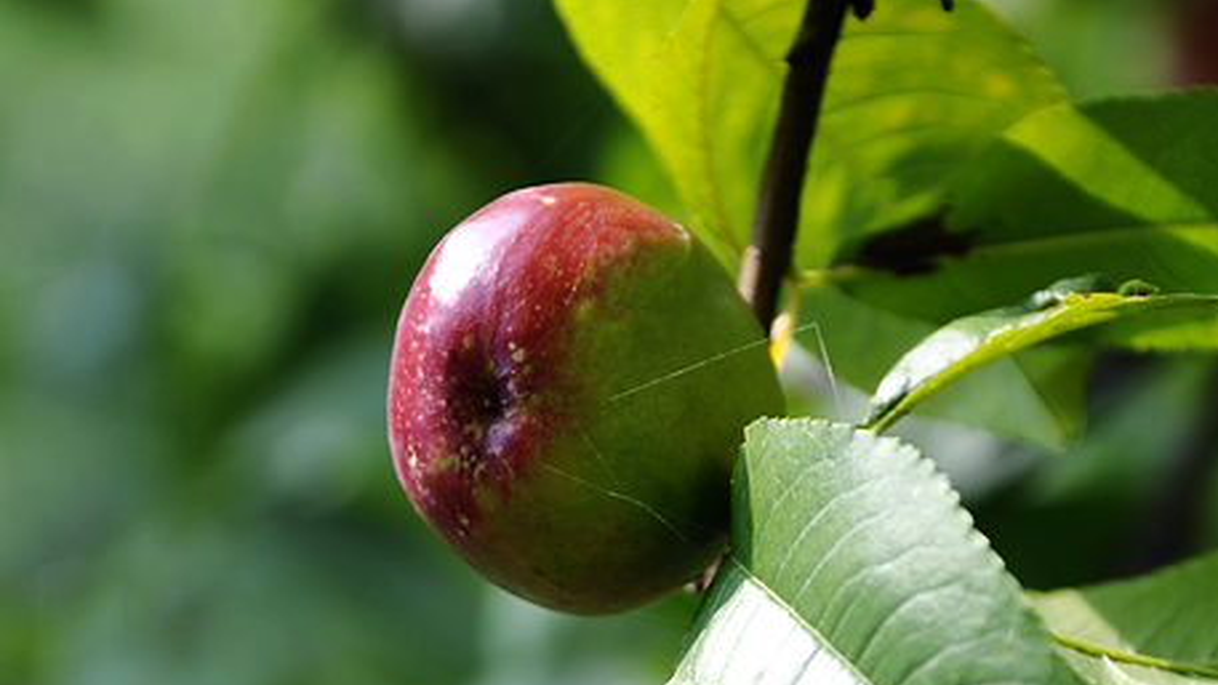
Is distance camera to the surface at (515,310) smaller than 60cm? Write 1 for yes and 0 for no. 1
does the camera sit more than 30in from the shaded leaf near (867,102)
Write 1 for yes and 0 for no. 0
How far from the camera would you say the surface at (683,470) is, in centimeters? Looks like 33.5cm.
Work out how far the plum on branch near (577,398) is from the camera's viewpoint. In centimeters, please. The plum on branch near (577,398) sits about 33.3cm away.
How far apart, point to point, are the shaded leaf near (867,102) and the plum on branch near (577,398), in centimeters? Around 7.2cm.
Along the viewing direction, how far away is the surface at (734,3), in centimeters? 37.6cm, roughly.
